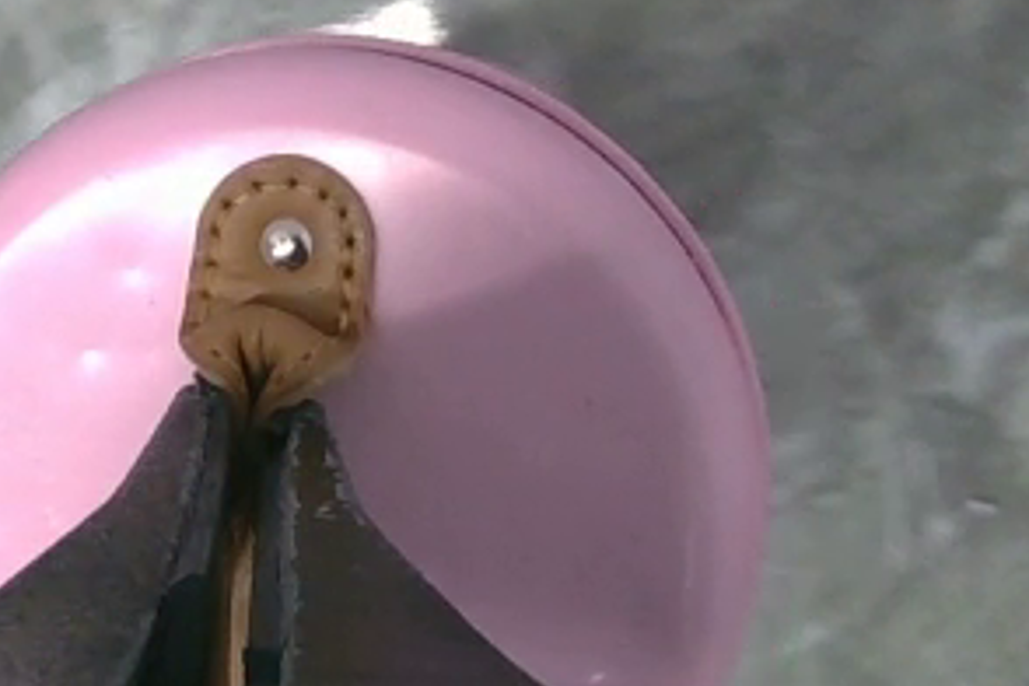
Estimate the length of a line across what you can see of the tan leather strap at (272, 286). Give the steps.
True size ≈ 2.0 cm
Opposite edges: (190, 273), (369, 302)
Apparent size = √((369 − 190)² + (302 − 273)²) = 181 px
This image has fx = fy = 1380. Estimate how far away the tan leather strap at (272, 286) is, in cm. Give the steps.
Depth = focal length × true size ÷ apparent size = 1380 × 2.0 ÷ 181 = 15.2 cm
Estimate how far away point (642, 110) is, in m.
0.300
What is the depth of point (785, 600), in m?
0.311
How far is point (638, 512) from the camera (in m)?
0.152
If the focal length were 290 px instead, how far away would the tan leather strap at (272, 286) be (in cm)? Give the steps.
Depth = focal length × true size ÷ apparent size = 290 × 2.0 ÷ 181 = 3.2 cm
